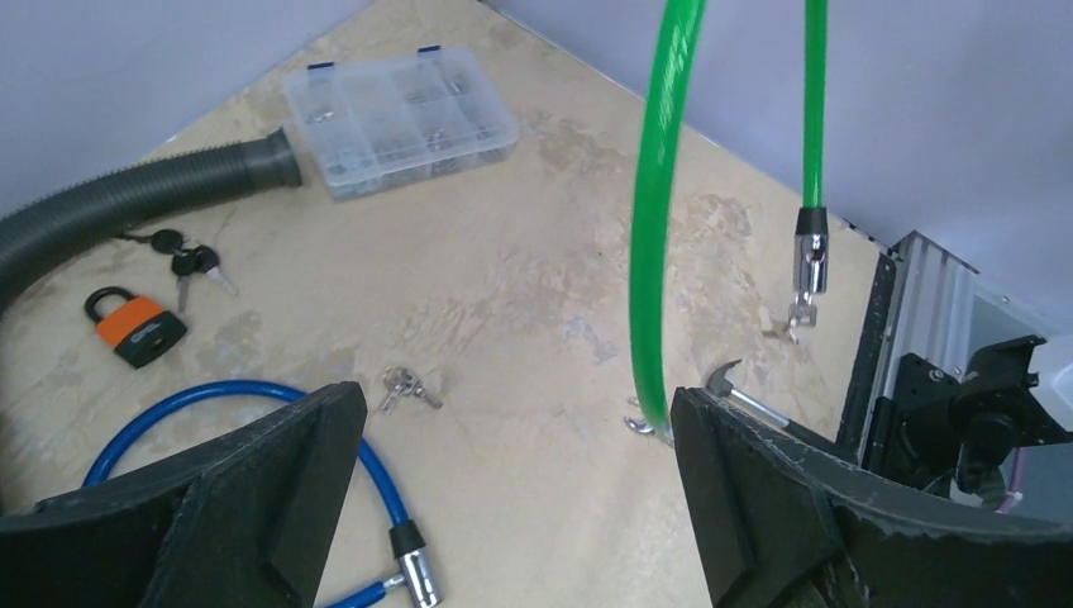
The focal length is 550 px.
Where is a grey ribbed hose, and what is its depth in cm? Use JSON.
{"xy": [53, 228], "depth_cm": 41.2}
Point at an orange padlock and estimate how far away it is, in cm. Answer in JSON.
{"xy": [139, 328], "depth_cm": 40.4}
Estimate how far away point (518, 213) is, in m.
0.574
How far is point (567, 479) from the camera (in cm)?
45.9
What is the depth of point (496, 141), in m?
0.562
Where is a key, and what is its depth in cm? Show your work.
Location: (184, 260)
Edge pixels: (184, 250), (184, 312)
Size in pixels = 312 - 250 = 62 px
True size ≈ 5.3 cm
Depth = focal length × true size / size in pixels = 550 × 5.3 / 62 = 47.0 cm
